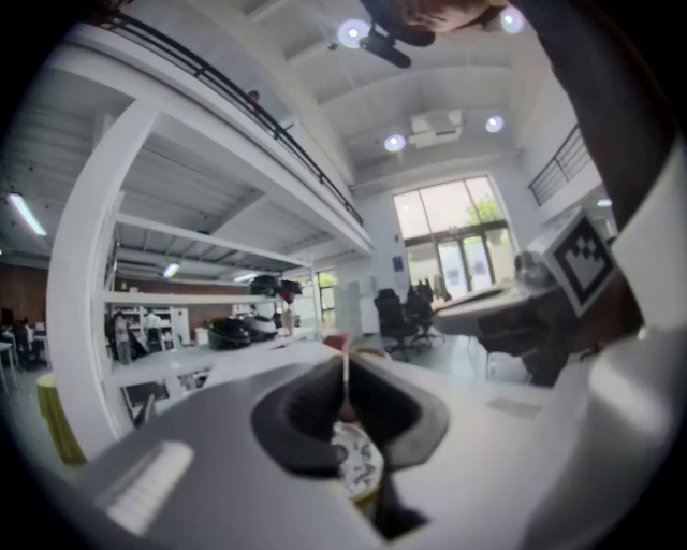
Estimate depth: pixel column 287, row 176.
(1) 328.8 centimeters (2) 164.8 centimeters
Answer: 2
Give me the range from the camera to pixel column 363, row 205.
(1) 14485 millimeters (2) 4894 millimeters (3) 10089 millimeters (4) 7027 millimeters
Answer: 2
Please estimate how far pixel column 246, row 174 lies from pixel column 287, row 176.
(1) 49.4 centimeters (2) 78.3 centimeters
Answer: 1
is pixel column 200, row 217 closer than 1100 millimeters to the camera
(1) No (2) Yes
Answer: 1
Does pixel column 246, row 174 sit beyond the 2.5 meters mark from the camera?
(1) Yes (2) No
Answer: 2
